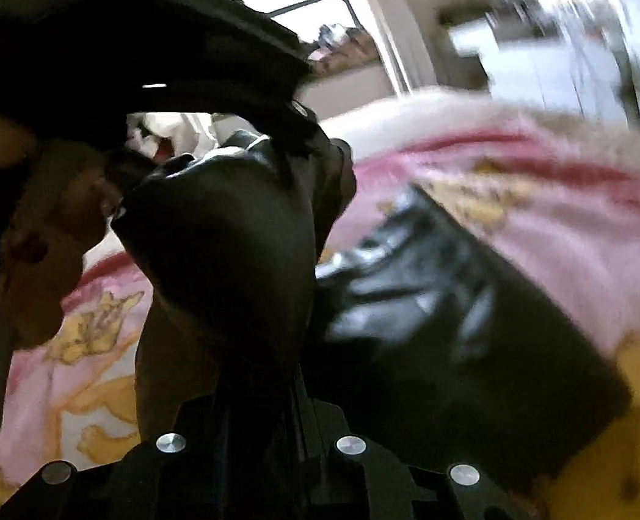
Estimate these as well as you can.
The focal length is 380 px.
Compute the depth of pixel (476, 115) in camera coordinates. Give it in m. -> 0.831
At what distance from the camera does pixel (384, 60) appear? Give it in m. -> 2.423
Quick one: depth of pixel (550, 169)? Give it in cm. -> 38.9
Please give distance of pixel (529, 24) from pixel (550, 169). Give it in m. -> 1.930
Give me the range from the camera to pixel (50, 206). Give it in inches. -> 3.3
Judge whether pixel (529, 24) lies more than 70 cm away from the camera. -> Yep.
